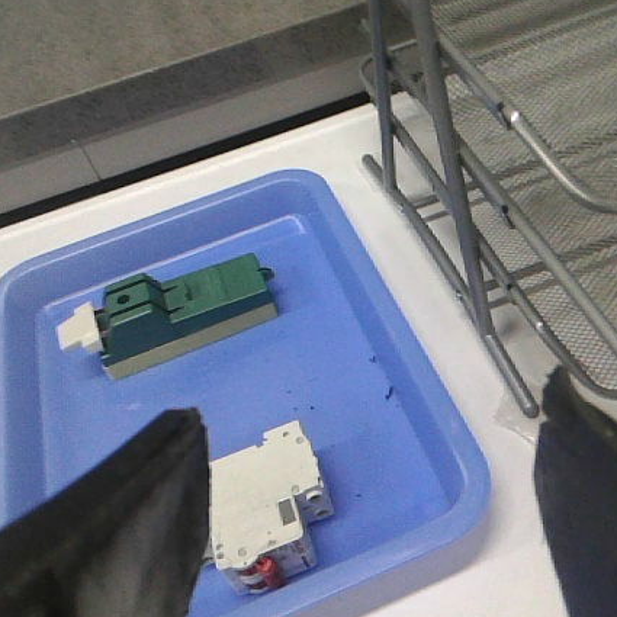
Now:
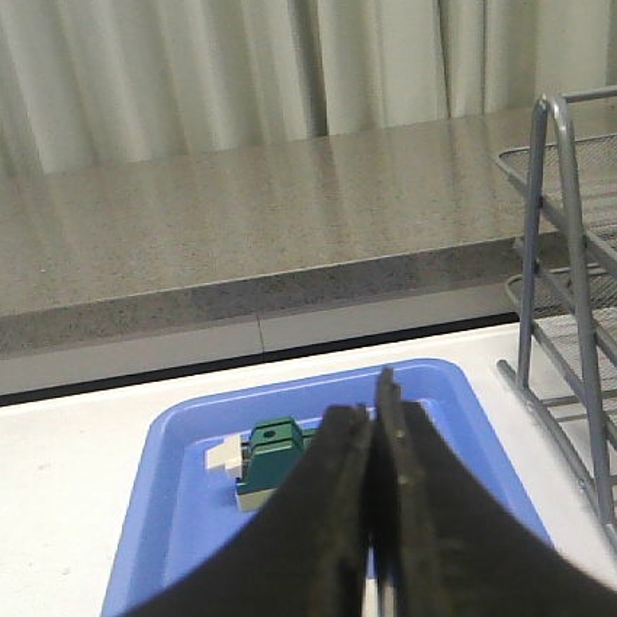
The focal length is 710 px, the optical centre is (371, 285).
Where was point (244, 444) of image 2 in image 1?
[98, 313]
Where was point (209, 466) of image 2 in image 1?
[64, 346]
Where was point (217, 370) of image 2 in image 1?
[50, 210]
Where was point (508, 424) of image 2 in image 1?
[380, 230]
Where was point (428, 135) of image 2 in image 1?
out of view
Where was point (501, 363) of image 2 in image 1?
[366, 159]
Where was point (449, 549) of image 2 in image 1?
on the gripper
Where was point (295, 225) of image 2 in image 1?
[98, 13]
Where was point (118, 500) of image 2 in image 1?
out of view
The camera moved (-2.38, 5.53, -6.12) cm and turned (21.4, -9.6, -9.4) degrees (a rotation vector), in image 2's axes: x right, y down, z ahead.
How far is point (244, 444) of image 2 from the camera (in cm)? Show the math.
In image 1: (98, 313)
Lens distortion: small
Corrected for the turn = (98, 313) rotated by (-21.4, 9.6, 9.4) degrees = (190, 548)
Parallax in y = 548 - 444 = 104 px
Pixels from centre = 548 - 285 = 263 px
Depth = (focal length * move down - pixels from centre * move ahead) / parallax = (710 * 5.53 - 263 * (-6.12)) / 104 = (3926.3 - (-1609.56)) / 104 = 5535.86 / 104 = 53.2 cm
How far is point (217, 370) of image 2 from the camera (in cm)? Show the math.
In image 1: (50, 210)
Lens distortion: small
Corrected for the turn = (50, 210) rotated by (-21.4, 9.6, 9.4) degrees = (175, 435)
Parallax in y = 435 - 370 = 65 px
Pixels from centre = 435 - 285 = 150 px
Depth = (focal length * move down - pixels from centre * move ahead) / parallax = (710 * 5.53 - 150 * (-6.12)) / 65 = (3926.3 - (-918)) / 65 = 4844.3 / 65 = 74.5 cm
